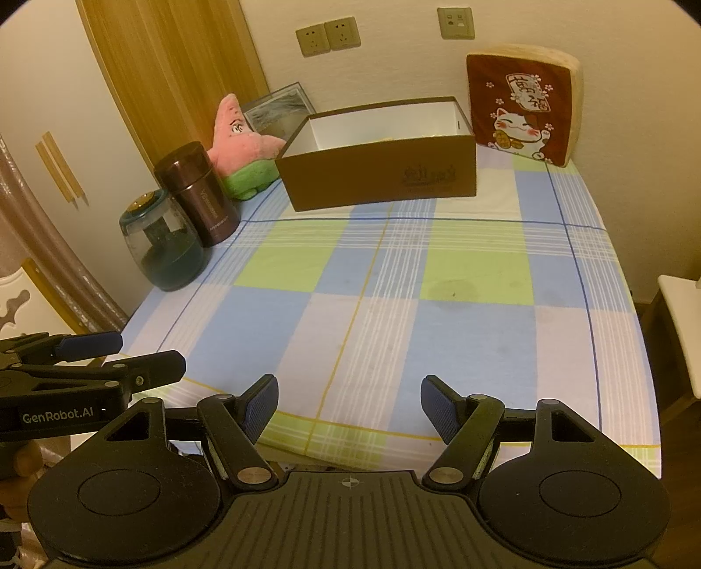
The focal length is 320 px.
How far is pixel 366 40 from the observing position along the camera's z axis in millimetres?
651

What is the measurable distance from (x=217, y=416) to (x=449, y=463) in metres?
0.060

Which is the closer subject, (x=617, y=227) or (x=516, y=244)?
(x=516, y=244)

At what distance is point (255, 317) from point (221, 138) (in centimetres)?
45.0

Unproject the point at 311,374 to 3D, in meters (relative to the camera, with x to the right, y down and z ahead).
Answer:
(-0.044, 0.082, 0.367)

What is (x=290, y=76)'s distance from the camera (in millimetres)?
777

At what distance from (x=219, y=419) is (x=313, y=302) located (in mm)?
369

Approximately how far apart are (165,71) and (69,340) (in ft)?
2.040

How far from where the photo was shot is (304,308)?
1.443 ft

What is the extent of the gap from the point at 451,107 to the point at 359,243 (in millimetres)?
408

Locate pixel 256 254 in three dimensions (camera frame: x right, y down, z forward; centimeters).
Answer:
(-16.1, -8.4, 55.2)

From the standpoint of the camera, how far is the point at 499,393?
11.84 inches

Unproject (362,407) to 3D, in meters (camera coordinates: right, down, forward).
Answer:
(0.013, 0.108, 0.327)

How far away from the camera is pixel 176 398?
380 mm

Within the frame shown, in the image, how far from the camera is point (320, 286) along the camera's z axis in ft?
1.516

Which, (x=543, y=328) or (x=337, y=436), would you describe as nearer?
(x=337, y=436)

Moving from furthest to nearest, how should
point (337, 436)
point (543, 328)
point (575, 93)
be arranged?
point (575, 93) → point (543, 328) → point (337, 436)

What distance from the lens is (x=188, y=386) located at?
391mm

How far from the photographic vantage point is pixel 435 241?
0.475 m

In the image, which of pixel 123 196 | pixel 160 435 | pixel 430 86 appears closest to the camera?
pixel 160 435

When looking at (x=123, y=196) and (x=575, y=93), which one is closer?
(x=575, y=93)

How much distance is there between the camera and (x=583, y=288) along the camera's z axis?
35.3 cm

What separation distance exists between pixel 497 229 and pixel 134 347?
62.1cm
